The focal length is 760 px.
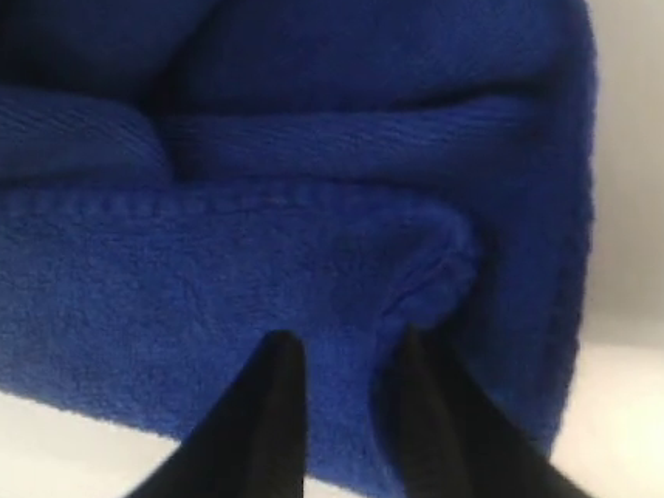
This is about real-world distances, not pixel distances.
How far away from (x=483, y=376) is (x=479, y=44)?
2.13 inches

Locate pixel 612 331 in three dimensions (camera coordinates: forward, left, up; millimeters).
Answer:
(138, -50, -15)

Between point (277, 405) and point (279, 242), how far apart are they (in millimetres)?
48

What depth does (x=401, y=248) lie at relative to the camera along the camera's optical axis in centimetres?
13.1

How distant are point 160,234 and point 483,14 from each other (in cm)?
6.8

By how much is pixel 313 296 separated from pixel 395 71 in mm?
42

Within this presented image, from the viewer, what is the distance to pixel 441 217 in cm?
12.7

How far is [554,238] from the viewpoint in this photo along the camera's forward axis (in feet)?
0.403

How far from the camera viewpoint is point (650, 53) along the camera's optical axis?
12.2 centimetres

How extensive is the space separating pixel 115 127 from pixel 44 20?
0.070ft

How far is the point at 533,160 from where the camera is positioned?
0.401ft

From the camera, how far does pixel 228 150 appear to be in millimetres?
139

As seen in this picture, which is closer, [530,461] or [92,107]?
[530,461]

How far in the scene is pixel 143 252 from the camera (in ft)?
0.462

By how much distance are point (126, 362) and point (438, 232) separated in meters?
0.066

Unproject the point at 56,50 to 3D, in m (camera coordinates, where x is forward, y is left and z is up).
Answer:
(0.131, 0.048, 0.035)

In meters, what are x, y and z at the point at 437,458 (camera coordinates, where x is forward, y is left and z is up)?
(0.085, -0.011, -0.023)

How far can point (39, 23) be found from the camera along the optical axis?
129 millimetres

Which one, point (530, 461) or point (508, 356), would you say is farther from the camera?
point (508, 356)

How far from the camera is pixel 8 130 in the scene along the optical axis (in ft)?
0.419

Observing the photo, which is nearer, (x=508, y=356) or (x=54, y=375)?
(x=508, y=356)

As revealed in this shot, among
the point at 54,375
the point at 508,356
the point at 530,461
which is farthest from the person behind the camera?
the point at 54,375

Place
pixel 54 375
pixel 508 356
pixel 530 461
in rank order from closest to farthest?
1. pixel 530 461
2. pixel 508 356
3. pixel 54 375
